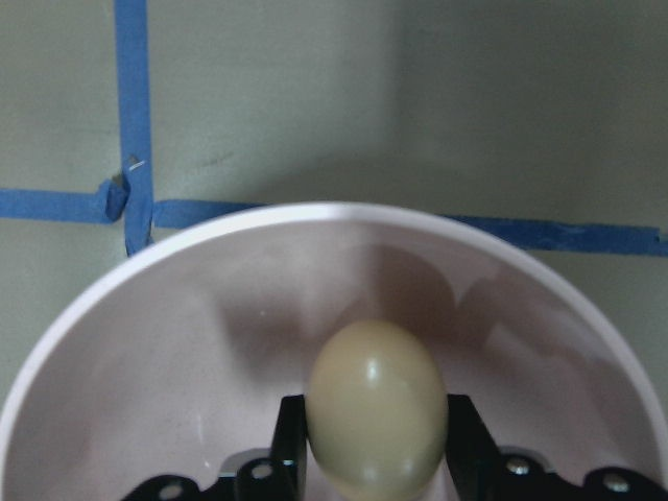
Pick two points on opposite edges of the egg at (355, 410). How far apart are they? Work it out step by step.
Real span: about 4.1 cm
Edge pixels: (306, 410), (447, 410)
Span in the image = 447 - 306 = 141 px
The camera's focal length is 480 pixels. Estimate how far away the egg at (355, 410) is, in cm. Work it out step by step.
Distance from the camera = focal length * real span / span in the image = 480 * 4.1 / 141 = 14.0 cm
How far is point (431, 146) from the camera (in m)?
0.156
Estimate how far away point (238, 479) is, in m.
0.109
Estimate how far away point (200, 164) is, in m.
0.157
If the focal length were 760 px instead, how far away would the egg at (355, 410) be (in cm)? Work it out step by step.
Distance from the camera = focal length * real span / span in the image = 760 * 4.1 / 141 = 22.1 cm
